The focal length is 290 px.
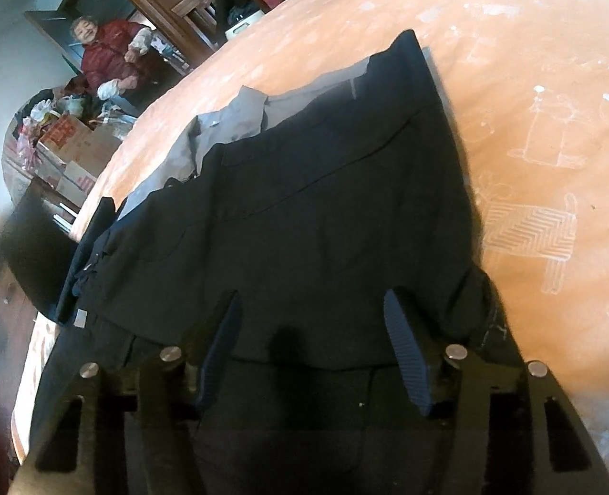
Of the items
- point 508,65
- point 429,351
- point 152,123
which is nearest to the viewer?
point 429,351

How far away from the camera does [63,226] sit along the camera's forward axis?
4.645 feet

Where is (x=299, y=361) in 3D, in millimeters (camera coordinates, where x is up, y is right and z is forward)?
(-54, -2, 131)

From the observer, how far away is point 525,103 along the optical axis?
118mm

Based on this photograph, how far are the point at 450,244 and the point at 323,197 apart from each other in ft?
0.266

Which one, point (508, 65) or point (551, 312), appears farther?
point (508, 65)

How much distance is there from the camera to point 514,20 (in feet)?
0.478

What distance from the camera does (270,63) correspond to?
1.370 feet

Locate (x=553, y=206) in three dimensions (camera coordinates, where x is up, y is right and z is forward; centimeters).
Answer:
(1.5, 10.5, 9.1)

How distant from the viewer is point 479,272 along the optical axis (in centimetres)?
10.0

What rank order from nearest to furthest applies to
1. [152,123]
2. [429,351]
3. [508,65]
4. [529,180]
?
[429,351]
[529,180]
[508,65]
[152,123]

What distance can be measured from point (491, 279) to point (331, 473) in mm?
100

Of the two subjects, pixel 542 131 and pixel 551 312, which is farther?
pixel 542 131

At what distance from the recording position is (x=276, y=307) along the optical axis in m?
0.151

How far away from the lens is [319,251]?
0.507 ft

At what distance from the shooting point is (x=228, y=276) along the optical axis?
0.593 feet

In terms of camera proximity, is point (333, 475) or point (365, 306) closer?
point (333, 475)

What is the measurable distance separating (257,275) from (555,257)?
15.1 cm

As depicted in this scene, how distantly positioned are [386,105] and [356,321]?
0.444ft

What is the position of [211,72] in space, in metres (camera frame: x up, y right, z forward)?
(0.489, -0.267, 0.697)

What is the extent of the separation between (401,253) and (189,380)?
102 millimetres

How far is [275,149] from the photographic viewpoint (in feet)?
0.712

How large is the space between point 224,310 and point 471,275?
95 mm
